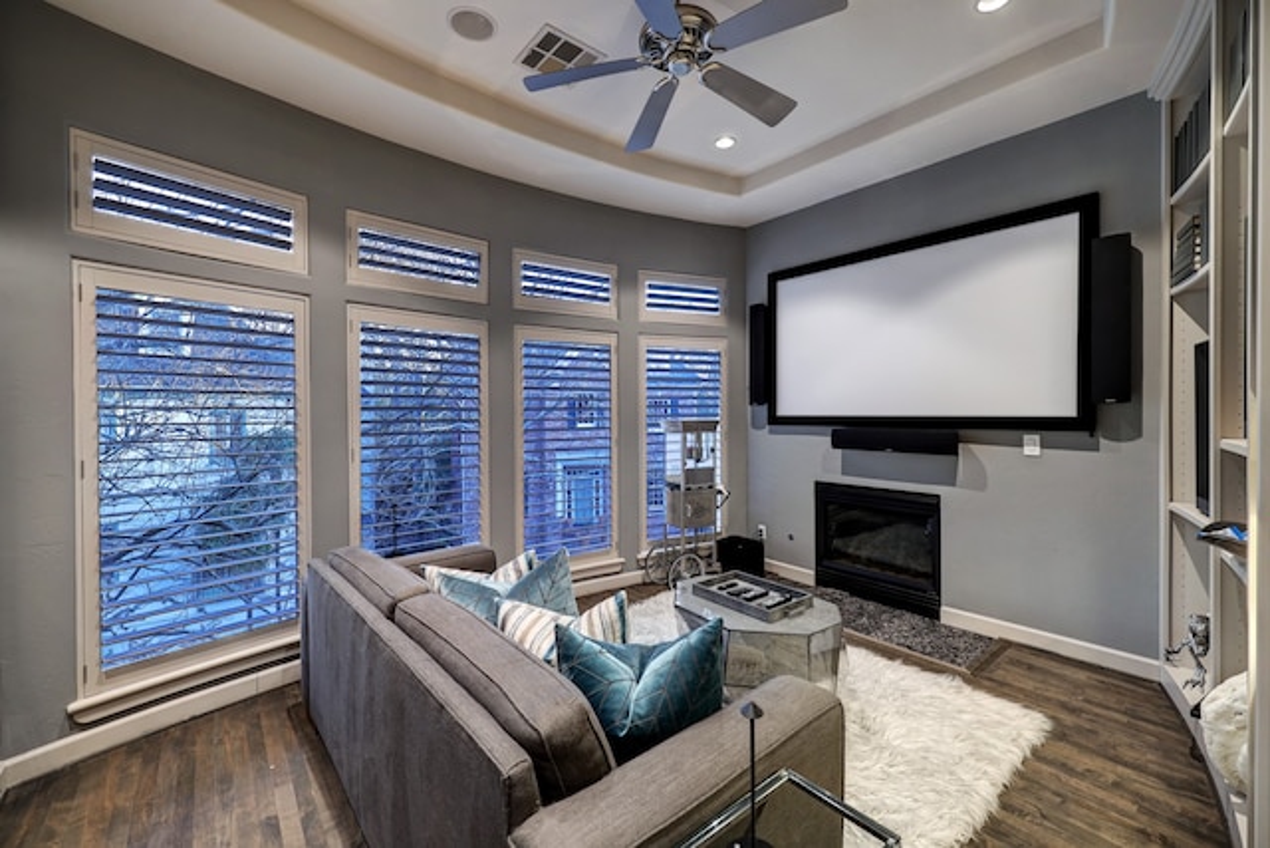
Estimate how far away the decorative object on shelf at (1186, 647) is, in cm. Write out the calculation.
Edge pixels: (1191, 614), (1185, 689)
Real size ≈ 32.6 cm
Size in pixels = √((1191 - 1185)² + (689 - 614)²) = 75 px
Focal length ≈ 550 px
Depth = focal length × real size / size in pixels = 550 × 32.6 / 75 = 239.1 cm
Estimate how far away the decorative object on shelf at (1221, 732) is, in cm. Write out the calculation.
Edge pixels: (1237, 674), (1237, 793)
Real size ≈ 37.6 cm
Size in pixels = 793 - 674 = 119 px
Depth = focal length × real size / size in pixels = 550 × 37.6 / 119 = 173.8 cm
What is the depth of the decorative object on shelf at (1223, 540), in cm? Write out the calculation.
Edge pixels: (1197, 531), (1247, 546)
Real size ≈ 16.9 cm
Size in pixels = √((1247 - 1197)² + (546 - 531)²) = 52 px
Depth = focal length × real size / size in pixels = 550 × 16.9 / 52 = 178.8 cm
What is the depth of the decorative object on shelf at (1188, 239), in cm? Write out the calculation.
Edge pixels: (1204, 203), (1172, 286)
Real size ≈ 40.6 cm
Size in pixels = √((1204 - 1172)² + (286 - 203)²) = 89 px
Depth = focal length × real size / size in pixels = 550 × 40.6 / 89 = 250.9 cm
